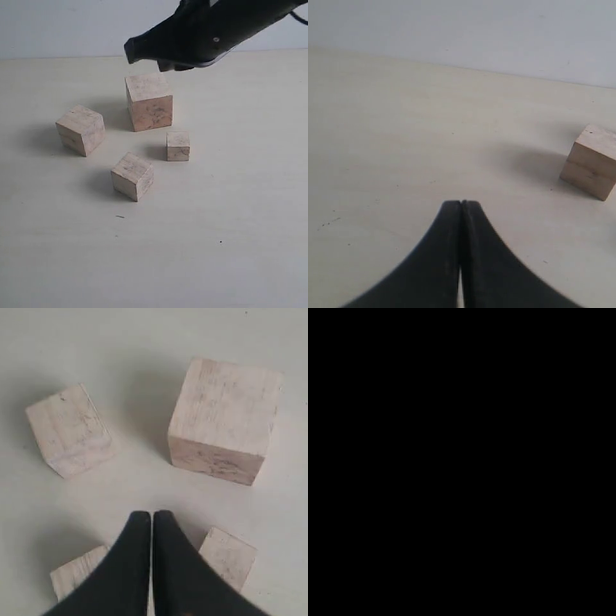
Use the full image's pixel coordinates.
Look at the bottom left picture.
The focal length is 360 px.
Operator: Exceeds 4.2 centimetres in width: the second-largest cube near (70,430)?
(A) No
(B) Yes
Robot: (B) Yes
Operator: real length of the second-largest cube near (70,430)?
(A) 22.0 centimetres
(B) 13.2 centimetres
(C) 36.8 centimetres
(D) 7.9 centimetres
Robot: (D) 7.9 centimetres
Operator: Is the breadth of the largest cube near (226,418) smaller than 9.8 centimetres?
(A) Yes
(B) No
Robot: (A) Yes
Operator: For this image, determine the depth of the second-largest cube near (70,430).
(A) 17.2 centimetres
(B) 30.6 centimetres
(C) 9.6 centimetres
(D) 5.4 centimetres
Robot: (B) 30.6 centimetres
